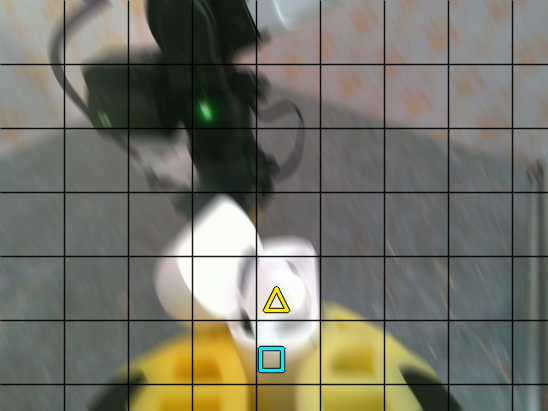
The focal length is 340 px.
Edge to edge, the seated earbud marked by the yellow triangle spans 15 mm.
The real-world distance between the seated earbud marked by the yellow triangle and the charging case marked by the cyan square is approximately 12 mm.
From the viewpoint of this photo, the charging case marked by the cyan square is 70 mm away.
